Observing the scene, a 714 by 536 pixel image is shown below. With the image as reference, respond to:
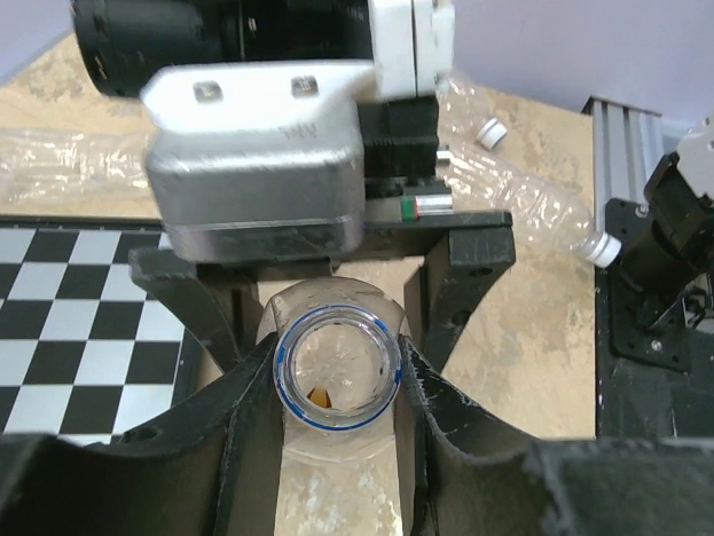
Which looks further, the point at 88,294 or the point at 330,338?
the point at 88,294

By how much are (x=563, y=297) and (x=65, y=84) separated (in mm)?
616

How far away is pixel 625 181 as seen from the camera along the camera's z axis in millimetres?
530

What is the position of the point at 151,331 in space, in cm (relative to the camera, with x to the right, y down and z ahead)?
(-16.3, 5.0, 35.5)

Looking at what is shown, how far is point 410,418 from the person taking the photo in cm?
8.1

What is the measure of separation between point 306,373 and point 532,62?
0.618 m

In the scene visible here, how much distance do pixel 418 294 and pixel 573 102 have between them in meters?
0.576

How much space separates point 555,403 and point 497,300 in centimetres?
10.4

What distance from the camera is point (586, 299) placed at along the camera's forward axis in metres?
0.436

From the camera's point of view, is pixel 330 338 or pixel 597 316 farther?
pixel 597 316

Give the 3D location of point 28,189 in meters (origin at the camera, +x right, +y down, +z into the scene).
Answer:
(-0.324, -0.077, 0.441)

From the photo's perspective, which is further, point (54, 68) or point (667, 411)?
point (54, 68)

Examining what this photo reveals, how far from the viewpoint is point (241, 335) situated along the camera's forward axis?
0.181 m

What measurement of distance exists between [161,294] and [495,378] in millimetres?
311

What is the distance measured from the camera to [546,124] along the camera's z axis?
583mm

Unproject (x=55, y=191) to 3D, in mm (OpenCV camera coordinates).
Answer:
(-298, -75, 443)

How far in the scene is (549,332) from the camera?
0.411 meters

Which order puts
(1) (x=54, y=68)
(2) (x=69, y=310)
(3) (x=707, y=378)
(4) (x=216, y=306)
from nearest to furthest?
1. (4) (x=216, y=306)
2. (2) (x=69, y=310)
3. (3) (x=707, y=378)
4. (1) (x=54, y=68)

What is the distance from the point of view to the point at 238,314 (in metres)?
0.179

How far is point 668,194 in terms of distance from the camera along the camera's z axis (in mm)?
350

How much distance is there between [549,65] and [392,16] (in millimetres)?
611

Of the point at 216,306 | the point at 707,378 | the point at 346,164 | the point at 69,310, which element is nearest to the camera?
the point at 346,164

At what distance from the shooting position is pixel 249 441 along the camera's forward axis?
0.288 feet
